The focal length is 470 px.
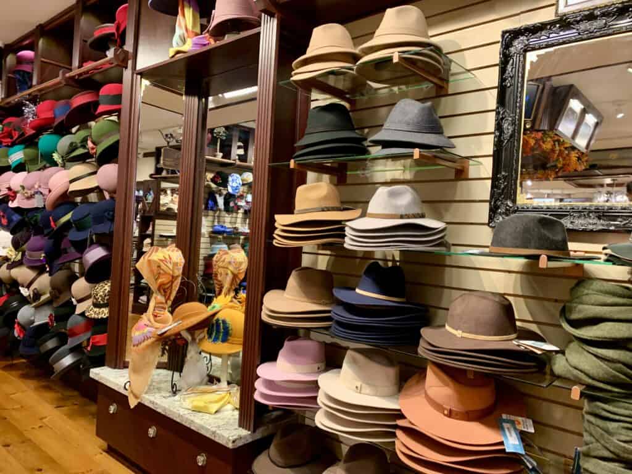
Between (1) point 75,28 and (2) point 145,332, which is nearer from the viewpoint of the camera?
(2) point 145,332

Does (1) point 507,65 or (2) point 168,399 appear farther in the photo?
(2) point 168,399

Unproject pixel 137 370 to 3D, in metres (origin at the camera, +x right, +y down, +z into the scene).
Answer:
(-0.94, 0.70, 2.45)

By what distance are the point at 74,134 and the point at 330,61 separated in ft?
9.29

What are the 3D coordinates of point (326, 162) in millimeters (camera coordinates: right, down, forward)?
(46, -339, 2111)

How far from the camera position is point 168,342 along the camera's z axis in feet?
9.05

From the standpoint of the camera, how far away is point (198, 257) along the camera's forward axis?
2941 millimetres

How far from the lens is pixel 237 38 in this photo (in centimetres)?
238

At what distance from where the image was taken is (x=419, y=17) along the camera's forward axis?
72.7 inches

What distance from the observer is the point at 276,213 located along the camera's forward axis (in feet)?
7.63

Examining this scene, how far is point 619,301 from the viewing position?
139 centimetres

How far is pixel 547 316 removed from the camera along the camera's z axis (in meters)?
1.74

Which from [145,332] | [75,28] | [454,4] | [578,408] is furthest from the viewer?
[75,28]

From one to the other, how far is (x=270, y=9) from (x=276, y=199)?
89cm

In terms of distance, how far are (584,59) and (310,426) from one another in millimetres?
1925

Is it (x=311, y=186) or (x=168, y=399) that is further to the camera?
(x=168, y=399)

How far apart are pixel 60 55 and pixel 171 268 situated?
11.2 ft

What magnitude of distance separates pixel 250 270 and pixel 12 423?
2.28m

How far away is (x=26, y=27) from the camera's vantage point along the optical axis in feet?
15.5

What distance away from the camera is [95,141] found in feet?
11.4

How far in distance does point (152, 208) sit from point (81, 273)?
44.9 inches

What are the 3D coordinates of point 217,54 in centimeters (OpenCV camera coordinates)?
(-54, -100, 257)

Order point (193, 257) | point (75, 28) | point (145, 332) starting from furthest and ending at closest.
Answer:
1. point (75, 28)
2. point (193, 257)
3. point (145, 332)
